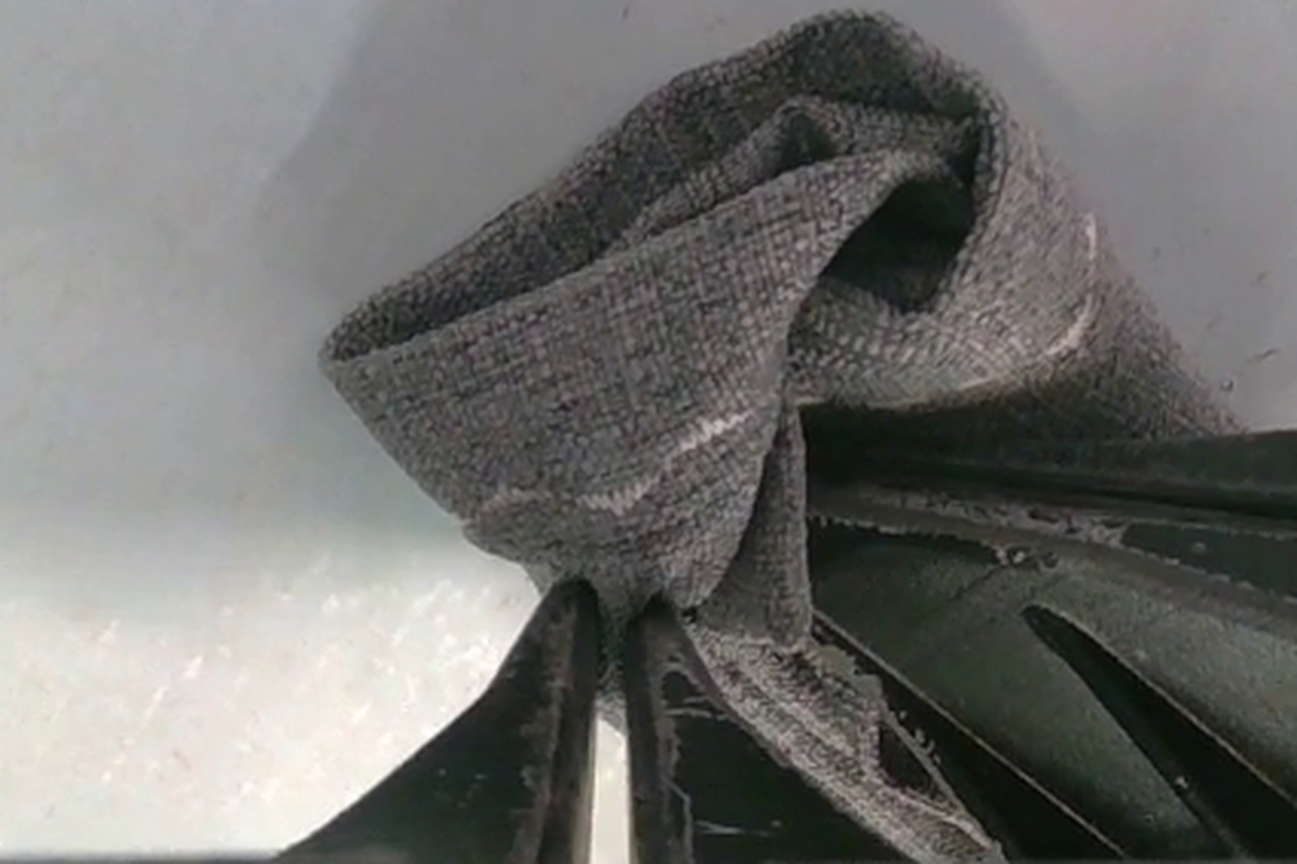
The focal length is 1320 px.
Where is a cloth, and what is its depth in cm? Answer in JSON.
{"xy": [807, 254], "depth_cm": 12.4}
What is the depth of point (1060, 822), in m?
0.153
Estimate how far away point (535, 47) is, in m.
0.132
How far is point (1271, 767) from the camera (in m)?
0.138
